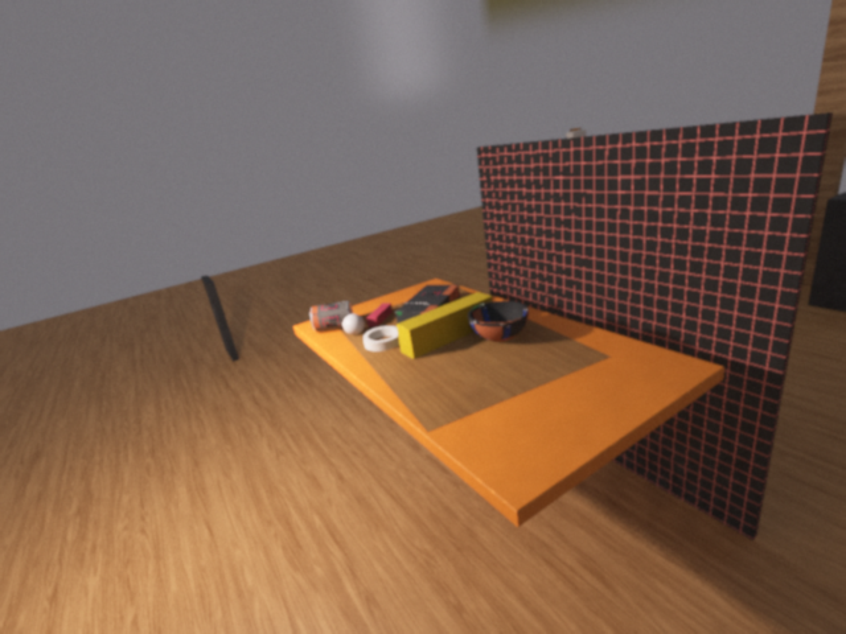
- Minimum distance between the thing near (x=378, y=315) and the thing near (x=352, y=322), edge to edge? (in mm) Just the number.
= 18
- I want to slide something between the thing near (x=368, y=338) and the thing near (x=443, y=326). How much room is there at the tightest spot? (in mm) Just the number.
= 38
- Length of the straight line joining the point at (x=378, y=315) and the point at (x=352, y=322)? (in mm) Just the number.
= 94
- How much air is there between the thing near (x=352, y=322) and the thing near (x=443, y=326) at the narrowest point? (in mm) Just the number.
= 176
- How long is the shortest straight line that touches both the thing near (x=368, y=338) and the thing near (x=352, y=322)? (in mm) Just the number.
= 41
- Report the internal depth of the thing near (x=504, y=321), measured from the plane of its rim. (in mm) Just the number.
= 63
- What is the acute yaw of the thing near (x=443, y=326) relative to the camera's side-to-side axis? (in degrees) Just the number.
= 35
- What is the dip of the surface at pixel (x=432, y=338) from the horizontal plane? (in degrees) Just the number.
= 90
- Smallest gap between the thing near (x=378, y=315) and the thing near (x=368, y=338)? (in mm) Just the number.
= 61
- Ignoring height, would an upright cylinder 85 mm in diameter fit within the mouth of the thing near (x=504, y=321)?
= yep
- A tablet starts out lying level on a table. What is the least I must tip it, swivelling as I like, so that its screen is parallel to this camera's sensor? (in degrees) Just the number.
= 68
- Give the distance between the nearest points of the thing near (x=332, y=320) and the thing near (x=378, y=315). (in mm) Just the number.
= 43
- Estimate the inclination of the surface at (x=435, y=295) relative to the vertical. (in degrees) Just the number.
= 89
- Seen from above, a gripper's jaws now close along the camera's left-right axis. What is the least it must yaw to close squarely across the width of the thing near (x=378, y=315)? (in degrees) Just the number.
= 22
